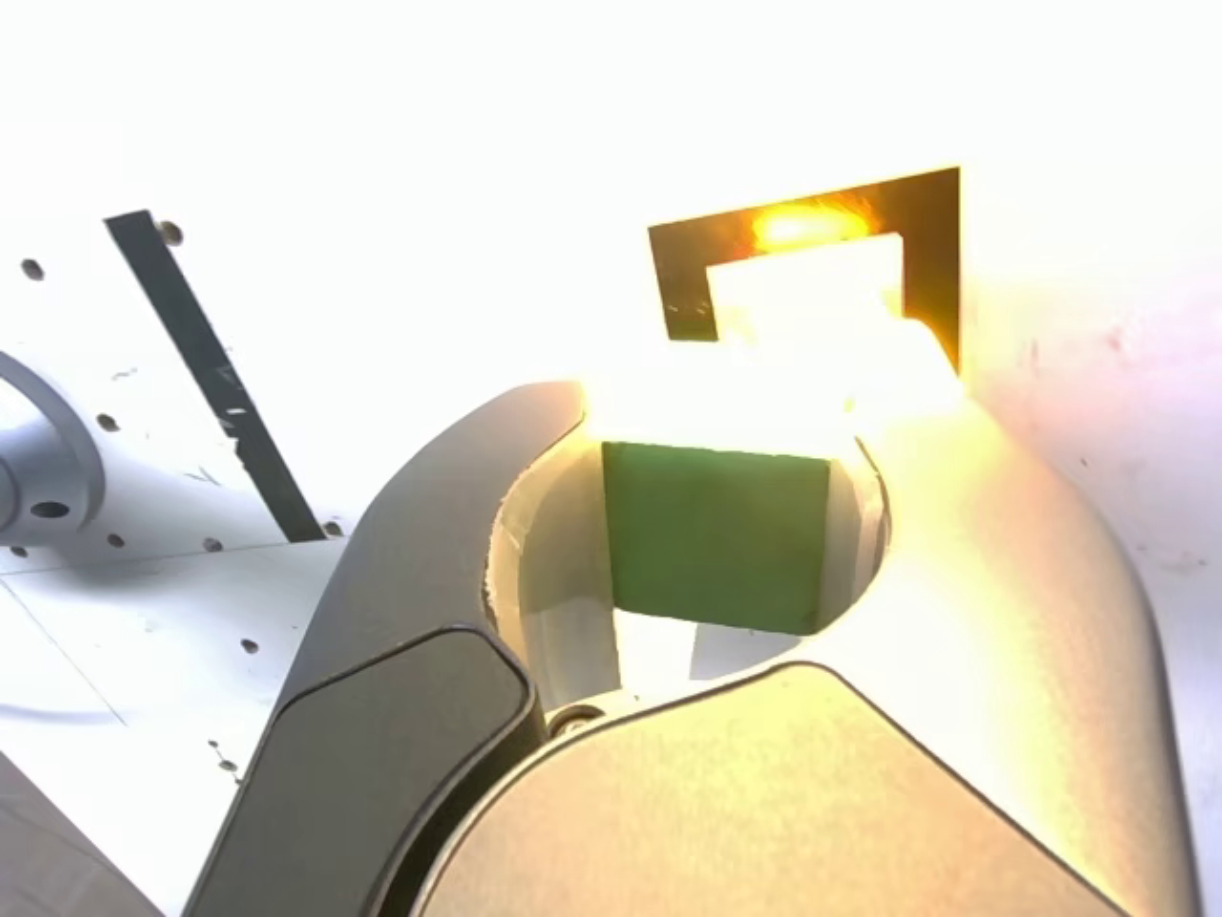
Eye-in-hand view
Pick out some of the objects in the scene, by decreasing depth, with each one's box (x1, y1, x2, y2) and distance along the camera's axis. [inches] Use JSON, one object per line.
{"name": "black strip", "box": [105, 210, 325, 543], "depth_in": 10.6}
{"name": "black strip", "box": [649, 168, 960, 371], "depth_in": 9.1}

